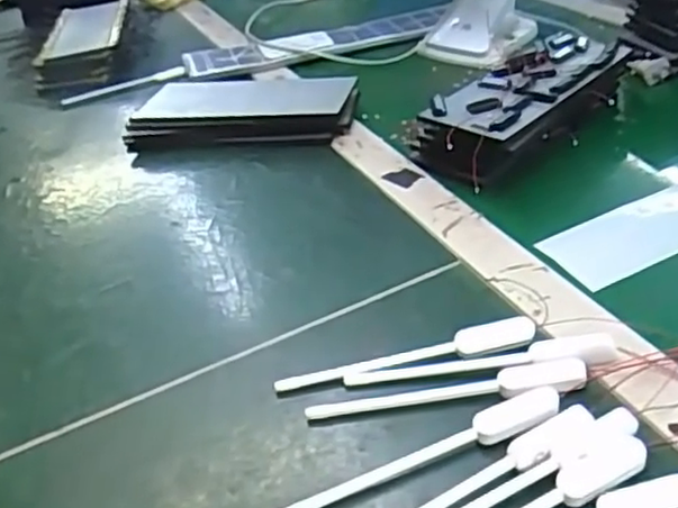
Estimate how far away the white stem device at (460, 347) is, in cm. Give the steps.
Edges: (274, 386), (536, 327)
True size ≈ 15.0 cm
Size in pixels = √((536 − 274)² + (386 − 327)²) = 269 px
Focal length ≈ 750 px
Depth = focal length × true size / size in pixels = 750 × 15.0 / 269 = 41.8 cm
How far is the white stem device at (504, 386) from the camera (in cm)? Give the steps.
Edges: (305, 409), (587, 375)
True size ≈ 14.6 cm
Size in pixels = √((587 − 305)² + (409 − 375)²) = 284 px
Depth = focal length × true size / size in pixels = 750 × 14.6 / 284 = 38.6 cm
